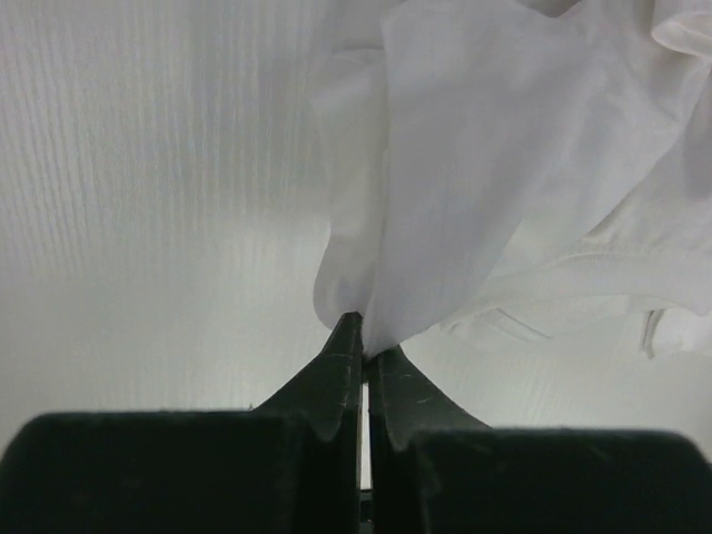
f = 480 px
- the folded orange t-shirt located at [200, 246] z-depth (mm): can't see any folded orange t-shirt
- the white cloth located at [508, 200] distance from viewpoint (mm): 143
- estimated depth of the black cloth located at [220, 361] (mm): not in this picture
